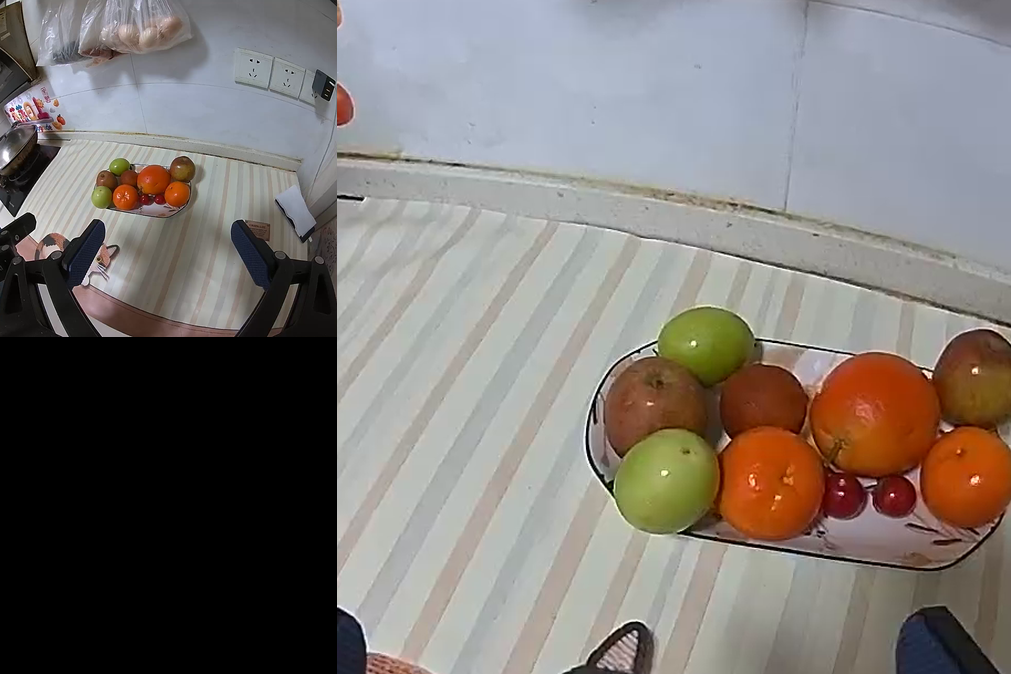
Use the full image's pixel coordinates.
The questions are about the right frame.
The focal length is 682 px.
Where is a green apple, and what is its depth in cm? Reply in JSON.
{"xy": [668, 482], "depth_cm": 35.1}
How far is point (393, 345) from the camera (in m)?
0.524
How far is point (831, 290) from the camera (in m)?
0.538
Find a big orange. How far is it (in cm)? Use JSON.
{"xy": [875, 414], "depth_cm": 37.8}
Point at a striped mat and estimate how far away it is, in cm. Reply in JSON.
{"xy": [402, 442], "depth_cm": 46.8}
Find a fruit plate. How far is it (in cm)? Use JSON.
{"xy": [856, 547], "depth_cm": 39.0}
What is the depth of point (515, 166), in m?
0.583
